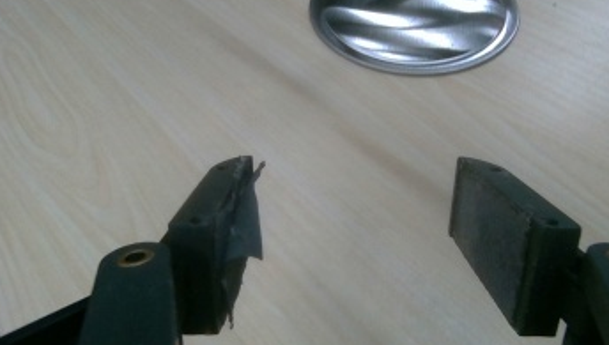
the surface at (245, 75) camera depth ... 0.25 m.
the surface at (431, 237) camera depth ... 0.18 m.
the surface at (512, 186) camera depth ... 0.08 m.
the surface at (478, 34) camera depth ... 0.25 m.
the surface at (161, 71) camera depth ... 0.26 m.
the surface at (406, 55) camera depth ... 0.24 m.
